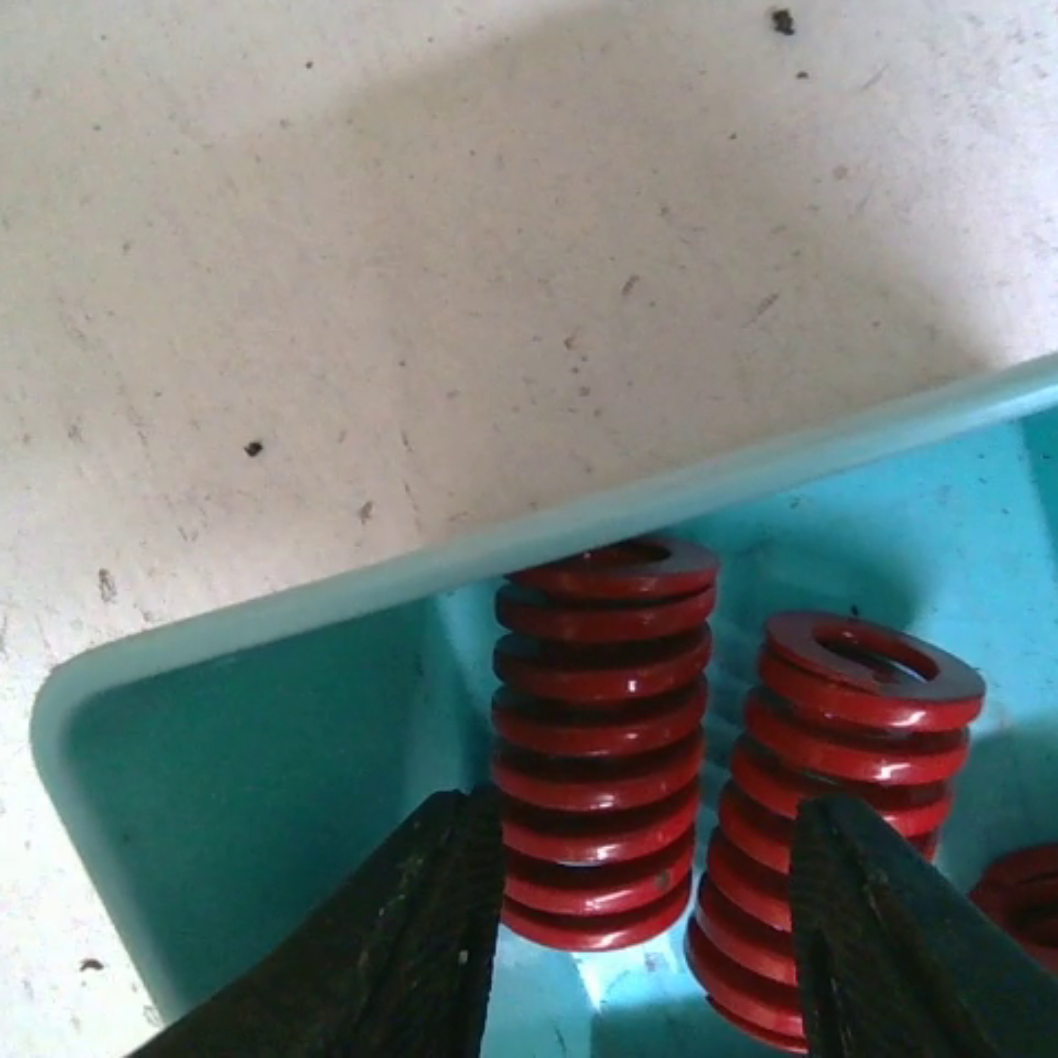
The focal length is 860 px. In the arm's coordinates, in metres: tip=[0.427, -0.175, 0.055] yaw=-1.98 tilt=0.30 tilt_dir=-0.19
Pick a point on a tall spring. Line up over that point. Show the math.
Tall spring: pixel (602, 730)
Going straight down, the gripper lands at: (662, 792)
Gap right in the image ≈ -0.007 m
Gap up in the image ≈ 0.009 m
Image right, in the arm's axes = (cos(yaw), sin(yaw)) = (cos(-1.98), sin(-1.98)) = (-0.398, -0.917)
Image up, in the arm's axes = (-sin(yaw), cos(yaw)) = (0.917, -0.398)
Move = gap right · image right + gap up · image up = -0.007 · (-0.398, -0.917) + 0.009 · (0.917, -0.398) = (0.011, 0.003) m
Goal = tip + move = (0.427, -0.175) + (0.011, 0.003) = (0.438, -0.172) m
Length of the move = √(0.011² + 0.003²) = 0.011 m
Already lined up (within 0.02 m)? 0.011 < 0.02, so yes
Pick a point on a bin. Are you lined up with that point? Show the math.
Bin: pixel (219, 772)
Going straight down, the gripper lands at: (662, 792)
Gap right in the image ≈ -0.039 m
Gap up in the image ≈ 0.015 m
Image right, in the arm's axes = (cos(yaw), sin(yaw)) = (cos(-1.98), sin(-1.98)) = (-0.398, -0.917)
Image up, in the arm's axes = (-sin(yaw), cos(yaw)) = (0.917, -0.398)
Move = gap right · image right + gap up · image up = -0.039 · (-0.398, -0.917) + 0.015 · (0.917, -0.398) = (0.029, 0.030) m
Goal = tip + move = (0.427, -0.175) + (0.029, 0.030) = (0.456, -0.145) m
Length of the move = √(0.029² + 0.030²) = 0.042 m
Lined up (within 0.02 m)? 0.042 ≥ 0.02, so no
